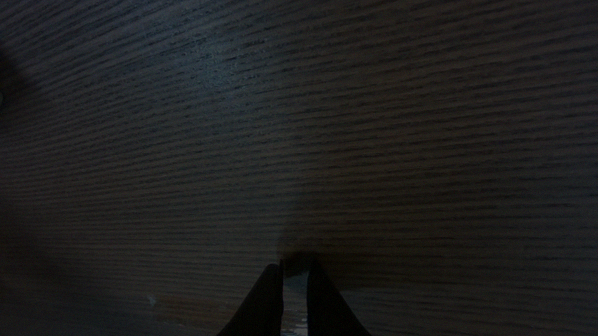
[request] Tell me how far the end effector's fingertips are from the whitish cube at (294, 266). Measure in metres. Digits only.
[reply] 0.004
